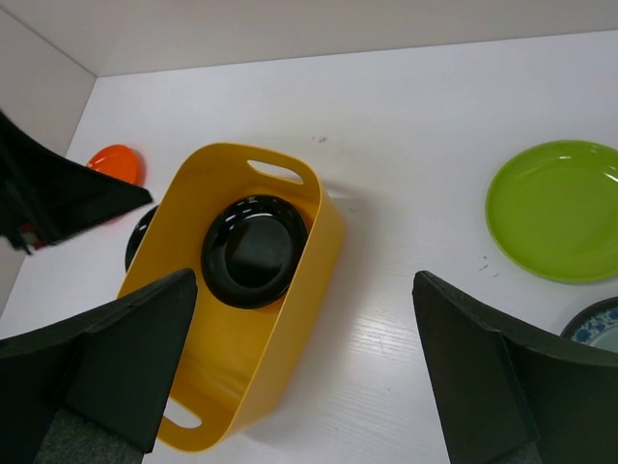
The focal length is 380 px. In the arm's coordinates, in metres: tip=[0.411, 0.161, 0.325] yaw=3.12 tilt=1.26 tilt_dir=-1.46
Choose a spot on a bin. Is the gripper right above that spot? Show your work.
Bin: pixel (319, 251)
Going straight down, the gripper lands at: (423, 339)
Gap right in the image ≈ -0.088 m
Gap up in the image ≈ 0.086 m
Image right, in the arm's axes = (cos(yaw), sin(yaw)) = (cos(3.12), sin(3.12)) = (-1.000, 0.022)
Image up, in the arm's axes = (-sin(yaw), cos(yaw)) = (-0.022, -1.000)
Move = gap right × image right + gap up × image up = -0.088 × (-1.000, 0.022) + 0.086 × (-0.022, -1.000) = (0.086, -0.088) m
Goal = tip + move = (0.411, 0.161) + (0.086, -0.088) = (0.497, 0.073) m
Distance to move = √(0.086² + (-0.088)²) = 0.123 m
Lined up (within 0.02 m)? 0.123 ≥ 0.02, so no
